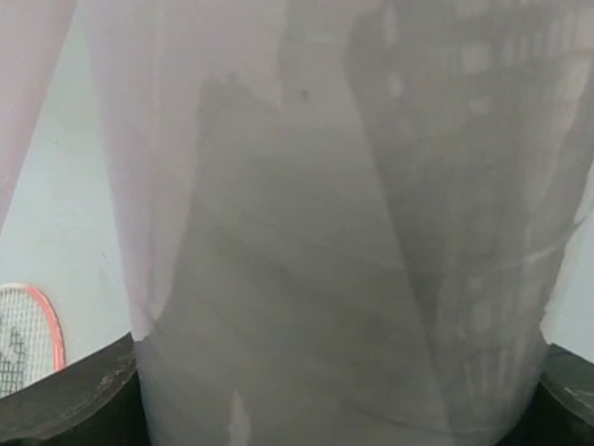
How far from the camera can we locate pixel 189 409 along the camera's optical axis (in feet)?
0.267

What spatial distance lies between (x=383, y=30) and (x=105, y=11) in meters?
0.030

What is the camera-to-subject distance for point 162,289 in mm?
75

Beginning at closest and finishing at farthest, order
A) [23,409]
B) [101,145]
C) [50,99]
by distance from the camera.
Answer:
[23,409], [101,145], [50,99]

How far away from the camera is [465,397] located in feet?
0.246

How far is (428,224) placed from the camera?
0.060 metres

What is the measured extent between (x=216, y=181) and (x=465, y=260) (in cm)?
2.7

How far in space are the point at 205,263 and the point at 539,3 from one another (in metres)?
0.043

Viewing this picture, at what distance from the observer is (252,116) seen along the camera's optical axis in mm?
58

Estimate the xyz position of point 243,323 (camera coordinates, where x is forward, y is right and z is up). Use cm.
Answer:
(6.9, -0.6, -1.1)

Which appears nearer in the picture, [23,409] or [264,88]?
[264,88]

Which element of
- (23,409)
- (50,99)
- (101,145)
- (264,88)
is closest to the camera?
(264,88)

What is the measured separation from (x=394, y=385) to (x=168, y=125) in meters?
0.038

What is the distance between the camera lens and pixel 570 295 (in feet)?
0.925

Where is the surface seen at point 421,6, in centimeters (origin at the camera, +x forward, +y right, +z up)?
(5.2, 1.1, 1.9)

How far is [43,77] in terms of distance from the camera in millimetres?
656

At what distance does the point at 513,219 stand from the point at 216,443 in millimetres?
48

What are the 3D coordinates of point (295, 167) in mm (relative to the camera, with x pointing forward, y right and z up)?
(58, 0, 5)

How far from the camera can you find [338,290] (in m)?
0.064

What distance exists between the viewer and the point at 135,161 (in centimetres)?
7.0

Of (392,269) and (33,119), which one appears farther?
(33,119)

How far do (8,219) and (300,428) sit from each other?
0.666 m
